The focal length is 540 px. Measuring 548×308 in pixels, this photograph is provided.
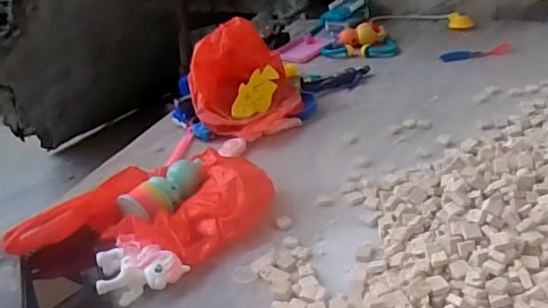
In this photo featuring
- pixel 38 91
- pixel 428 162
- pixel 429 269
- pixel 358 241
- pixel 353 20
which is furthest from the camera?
pixel 38 91

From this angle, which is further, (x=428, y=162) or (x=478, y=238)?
(x=428, y=162)

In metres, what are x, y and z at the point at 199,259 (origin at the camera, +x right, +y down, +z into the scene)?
(-0.077, 0.109, 0.557)

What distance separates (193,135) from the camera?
80.0 cm

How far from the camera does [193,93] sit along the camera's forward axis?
31.35 inches

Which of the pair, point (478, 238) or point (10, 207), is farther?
point (10, 207)

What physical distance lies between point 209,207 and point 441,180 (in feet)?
0.840

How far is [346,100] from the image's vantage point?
83.6cm

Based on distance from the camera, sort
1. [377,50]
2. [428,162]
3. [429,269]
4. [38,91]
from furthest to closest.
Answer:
[38,91], [377,50], [428,162], [429,269]

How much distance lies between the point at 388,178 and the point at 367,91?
0.268 meters

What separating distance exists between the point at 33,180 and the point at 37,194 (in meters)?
0.051

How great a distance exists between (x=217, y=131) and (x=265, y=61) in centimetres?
13.6

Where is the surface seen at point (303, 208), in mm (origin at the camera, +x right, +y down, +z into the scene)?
(34, 63, 627)

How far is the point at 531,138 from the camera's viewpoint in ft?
2.086

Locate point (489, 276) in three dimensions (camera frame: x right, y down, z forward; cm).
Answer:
(18.5, 10.5, 46.3)

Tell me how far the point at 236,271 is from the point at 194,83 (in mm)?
336

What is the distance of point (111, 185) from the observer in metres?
0.638

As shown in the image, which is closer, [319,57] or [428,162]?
[428,162]

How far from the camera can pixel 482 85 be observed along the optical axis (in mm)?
819

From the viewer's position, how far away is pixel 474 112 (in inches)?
29.78

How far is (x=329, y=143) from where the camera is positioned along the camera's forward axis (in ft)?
2.428

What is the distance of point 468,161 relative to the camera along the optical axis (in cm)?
59.3

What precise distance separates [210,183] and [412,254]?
24.3cm
